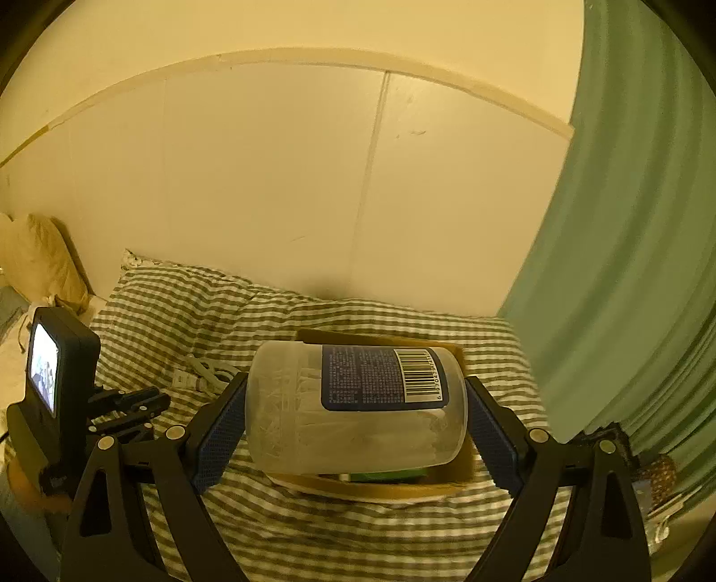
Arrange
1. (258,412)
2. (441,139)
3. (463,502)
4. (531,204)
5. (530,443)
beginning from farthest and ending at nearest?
(531,204)
(441,139)
(463,502)
(258,412)
(530,443)

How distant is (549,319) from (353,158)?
2.043 feet

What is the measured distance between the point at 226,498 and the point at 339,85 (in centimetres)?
56.3

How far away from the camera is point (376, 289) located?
532 mm

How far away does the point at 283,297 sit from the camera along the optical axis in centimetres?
50.1

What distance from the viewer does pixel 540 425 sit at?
1.173 feet

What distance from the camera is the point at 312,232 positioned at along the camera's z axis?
1.539 feet

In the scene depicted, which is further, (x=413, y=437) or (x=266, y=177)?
(x=266, y=177)

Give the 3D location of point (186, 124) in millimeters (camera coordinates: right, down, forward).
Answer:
(-300, -311, 342)

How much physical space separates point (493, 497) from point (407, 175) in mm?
493

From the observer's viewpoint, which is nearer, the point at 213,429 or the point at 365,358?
the point at 213,429

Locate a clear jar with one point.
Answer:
[356, 408]

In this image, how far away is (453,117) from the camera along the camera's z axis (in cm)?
32.9

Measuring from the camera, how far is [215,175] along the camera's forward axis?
1.331 feet

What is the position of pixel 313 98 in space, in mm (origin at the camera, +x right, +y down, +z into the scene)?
(-65, -303, 328)

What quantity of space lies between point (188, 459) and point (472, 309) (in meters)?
0.57

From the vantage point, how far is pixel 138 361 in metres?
0.36

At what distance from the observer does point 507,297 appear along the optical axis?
530 millimetres
